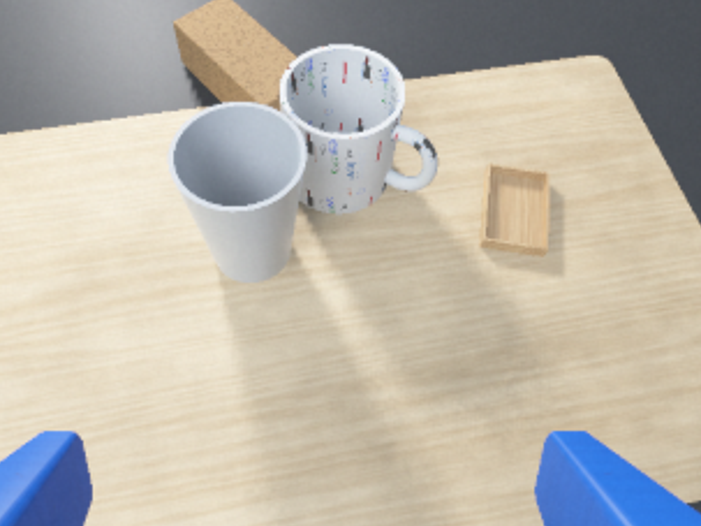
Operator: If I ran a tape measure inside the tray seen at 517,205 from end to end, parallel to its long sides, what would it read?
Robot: 62 mm
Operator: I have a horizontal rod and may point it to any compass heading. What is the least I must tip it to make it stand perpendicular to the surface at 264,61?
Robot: 90°
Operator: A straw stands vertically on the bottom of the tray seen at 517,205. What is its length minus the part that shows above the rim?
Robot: 8 mm
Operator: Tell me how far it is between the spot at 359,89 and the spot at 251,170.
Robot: 102 mm
